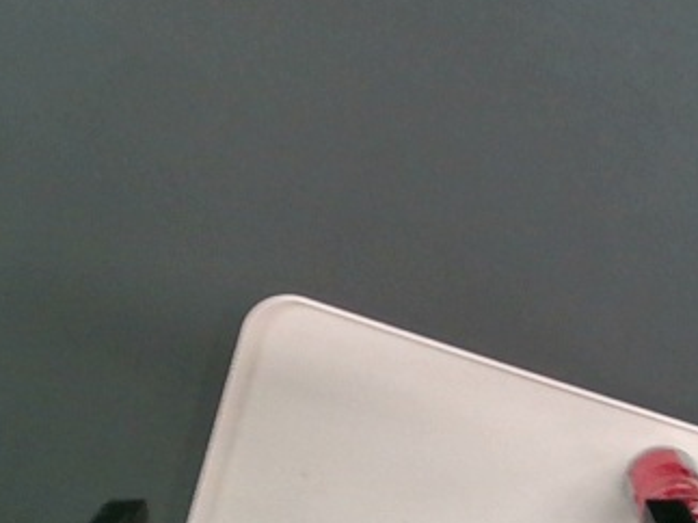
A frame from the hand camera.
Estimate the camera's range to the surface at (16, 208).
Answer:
592mm.
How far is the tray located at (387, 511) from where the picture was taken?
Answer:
587mm.
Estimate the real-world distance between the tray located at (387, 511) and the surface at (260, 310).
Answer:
166mm.
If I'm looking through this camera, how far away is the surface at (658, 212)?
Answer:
526mm.
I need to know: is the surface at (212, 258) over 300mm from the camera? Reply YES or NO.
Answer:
YES.
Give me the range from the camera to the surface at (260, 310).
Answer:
576mm.
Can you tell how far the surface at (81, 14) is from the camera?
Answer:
560mm.
